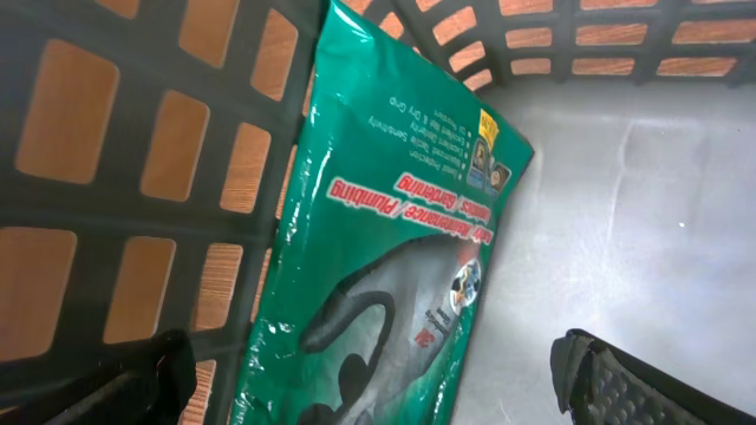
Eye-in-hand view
L/R of the packet at <414, 157> w.r.t. gripper = right
forward reach from the fingertips to the packet at <414, 157> = 0.063 meters
